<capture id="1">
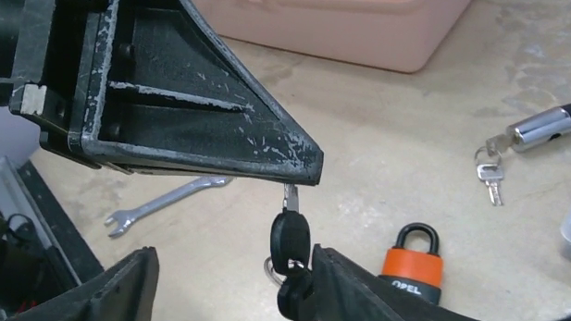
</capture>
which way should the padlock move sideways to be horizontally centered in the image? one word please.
left
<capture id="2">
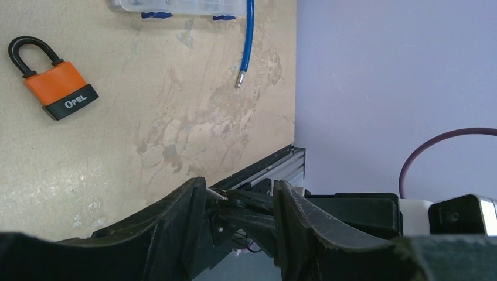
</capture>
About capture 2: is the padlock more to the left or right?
left
